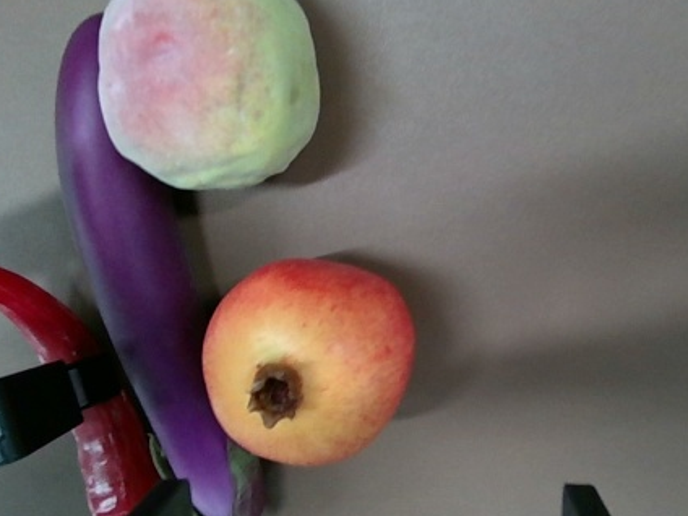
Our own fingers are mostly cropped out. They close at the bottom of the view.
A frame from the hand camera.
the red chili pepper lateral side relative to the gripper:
left
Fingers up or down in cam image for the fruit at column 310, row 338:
up
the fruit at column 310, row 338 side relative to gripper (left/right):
left
